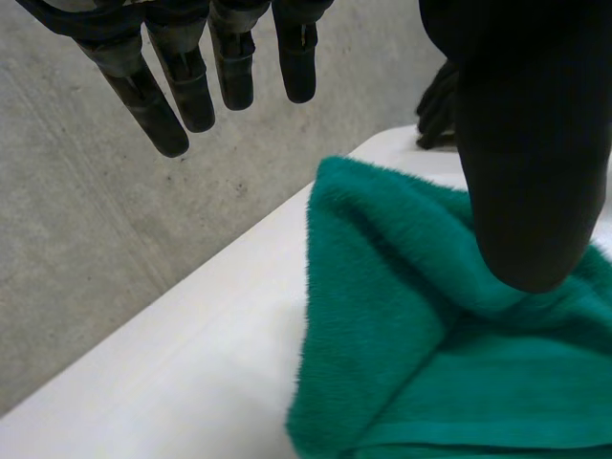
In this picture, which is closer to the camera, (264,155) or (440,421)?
(440,421)

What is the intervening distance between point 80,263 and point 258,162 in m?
0.348

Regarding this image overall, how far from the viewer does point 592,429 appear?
0.191m

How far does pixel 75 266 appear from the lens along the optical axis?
0.519 meters

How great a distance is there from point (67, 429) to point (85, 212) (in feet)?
0.908

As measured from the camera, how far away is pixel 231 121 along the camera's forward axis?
0.675 metres

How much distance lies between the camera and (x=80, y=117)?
511 mm

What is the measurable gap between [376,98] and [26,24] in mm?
724

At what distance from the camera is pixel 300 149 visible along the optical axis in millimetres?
790

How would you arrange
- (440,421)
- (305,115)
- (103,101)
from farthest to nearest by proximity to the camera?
1. (305,115)
2. (103,101)
3. (440,421)

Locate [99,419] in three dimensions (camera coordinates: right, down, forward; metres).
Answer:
(-0.215, 0.194, 0.386)

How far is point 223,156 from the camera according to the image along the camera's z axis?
66.7 centimetres

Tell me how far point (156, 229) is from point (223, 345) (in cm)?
26.8

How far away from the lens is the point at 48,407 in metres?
0.447

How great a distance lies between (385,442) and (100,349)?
17.89 inches

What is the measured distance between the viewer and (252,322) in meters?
0.427

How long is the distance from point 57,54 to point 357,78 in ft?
2.042

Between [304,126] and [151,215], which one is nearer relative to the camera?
[151,215]

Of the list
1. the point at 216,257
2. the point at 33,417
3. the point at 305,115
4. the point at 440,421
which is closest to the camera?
the point at 440,421

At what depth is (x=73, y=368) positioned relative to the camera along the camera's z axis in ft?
1.667

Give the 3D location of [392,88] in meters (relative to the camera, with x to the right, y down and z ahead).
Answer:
(0.229, -0.386, 0.999)

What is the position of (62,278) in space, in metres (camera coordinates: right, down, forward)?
(-0.334, 0.063, 0.509)

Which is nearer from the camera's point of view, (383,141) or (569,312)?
(569,312)
